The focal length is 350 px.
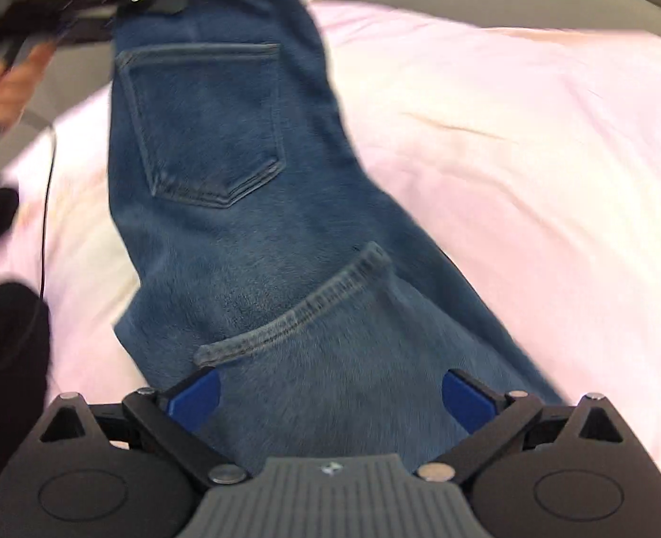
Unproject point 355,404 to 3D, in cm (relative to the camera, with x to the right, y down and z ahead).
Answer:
(1.7, 8.8, 22.4)

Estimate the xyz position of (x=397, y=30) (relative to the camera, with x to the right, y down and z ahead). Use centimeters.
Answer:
(15.1, -54.8, 68.4)

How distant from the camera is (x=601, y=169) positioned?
346 millimetres

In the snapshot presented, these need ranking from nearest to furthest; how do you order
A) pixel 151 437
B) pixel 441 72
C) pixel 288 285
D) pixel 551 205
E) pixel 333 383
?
pixel 151 437 < pixel 333 383 < pixel 288 285 < pixel 551 205 < pixel 441 72

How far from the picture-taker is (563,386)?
0.217 m

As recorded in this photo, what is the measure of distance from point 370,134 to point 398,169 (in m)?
0.086

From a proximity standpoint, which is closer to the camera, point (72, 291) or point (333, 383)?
point (333, 383)

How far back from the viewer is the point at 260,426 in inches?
8.70

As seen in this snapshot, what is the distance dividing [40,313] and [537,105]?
730mm

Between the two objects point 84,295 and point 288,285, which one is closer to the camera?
point 288,285

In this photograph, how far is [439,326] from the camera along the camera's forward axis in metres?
0.249

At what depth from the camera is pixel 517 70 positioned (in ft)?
1.715

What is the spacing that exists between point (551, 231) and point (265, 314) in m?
0.279

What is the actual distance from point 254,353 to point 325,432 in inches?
3.01

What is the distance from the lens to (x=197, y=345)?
260mm

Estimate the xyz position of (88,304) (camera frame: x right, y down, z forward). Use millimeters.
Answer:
(-262, 35, 324)

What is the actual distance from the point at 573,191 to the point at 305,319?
32.6cm

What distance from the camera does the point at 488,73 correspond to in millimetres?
522

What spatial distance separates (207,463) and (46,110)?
9.697ft

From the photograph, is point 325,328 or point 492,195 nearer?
point 325,328

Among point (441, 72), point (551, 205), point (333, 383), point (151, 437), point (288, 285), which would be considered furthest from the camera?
point (441, 72)

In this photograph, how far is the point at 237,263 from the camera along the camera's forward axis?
0.293 meters

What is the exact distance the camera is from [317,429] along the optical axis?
21.6 centimetres
